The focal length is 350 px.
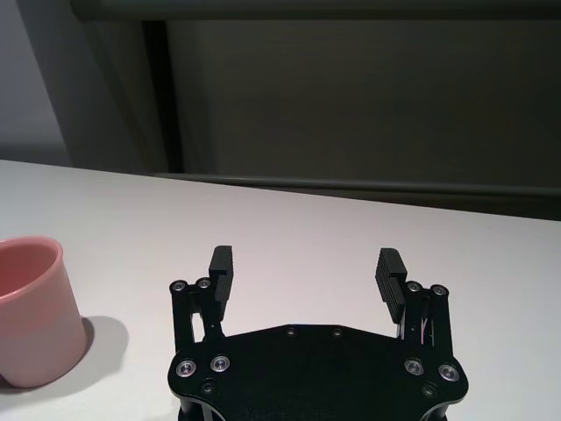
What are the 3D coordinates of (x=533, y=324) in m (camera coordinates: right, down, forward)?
(0.203, 0.090, 0.277)

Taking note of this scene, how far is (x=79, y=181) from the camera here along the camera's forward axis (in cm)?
51.4

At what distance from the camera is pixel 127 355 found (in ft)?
0.841

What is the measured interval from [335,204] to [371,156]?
54.2 cm

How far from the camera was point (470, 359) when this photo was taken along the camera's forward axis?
25.1cm

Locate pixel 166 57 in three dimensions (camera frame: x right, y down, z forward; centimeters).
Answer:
(-29.8, -40.6, 88.7)

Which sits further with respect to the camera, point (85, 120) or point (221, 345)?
point (85, 120)

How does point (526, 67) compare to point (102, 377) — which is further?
point (526, 67)

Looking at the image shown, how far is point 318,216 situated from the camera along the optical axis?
0.425 metres

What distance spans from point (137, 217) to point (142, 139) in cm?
53.5

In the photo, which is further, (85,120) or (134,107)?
(134,107)

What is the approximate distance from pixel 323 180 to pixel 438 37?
1.358ft

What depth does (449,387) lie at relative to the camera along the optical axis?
0.101 m

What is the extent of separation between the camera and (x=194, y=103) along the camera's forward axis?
36.25 inches

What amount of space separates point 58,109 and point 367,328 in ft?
2.013

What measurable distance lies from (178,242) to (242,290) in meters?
0.108

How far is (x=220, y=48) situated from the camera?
836 mm

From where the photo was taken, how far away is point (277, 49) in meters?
0.821

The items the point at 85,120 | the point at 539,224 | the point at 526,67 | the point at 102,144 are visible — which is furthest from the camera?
the point at 526,67

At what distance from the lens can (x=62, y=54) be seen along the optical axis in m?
0.591

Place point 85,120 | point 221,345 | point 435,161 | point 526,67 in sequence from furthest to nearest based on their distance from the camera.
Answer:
1. point 435,161
2. point 526,67
3. point 85,120
4. point 221,345

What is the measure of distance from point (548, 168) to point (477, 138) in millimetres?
213

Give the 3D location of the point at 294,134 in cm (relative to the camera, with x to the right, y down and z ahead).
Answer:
(3.4, -21.4, 92.8)
